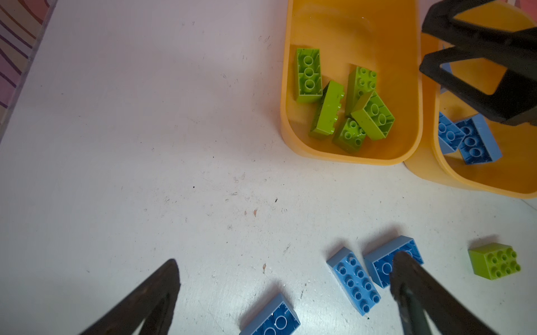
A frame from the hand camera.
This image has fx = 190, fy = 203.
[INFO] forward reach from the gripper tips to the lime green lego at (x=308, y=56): 224 mm
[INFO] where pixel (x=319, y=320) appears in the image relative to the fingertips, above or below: Below
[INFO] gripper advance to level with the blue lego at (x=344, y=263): 90 mm
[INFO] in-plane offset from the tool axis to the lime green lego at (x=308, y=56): Right: 55 mm; up: 96 mm
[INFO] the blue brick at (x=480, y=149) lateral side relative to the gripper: Right
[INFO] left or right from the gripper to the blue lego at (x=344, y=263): Right
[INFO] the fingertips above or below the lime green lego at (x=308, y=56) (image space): Below
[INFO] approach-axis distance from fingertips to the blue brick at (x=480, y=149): 179 mm
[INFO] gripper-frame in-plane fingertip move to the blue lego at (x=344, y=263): Right: 90 mm; down: 114 mm
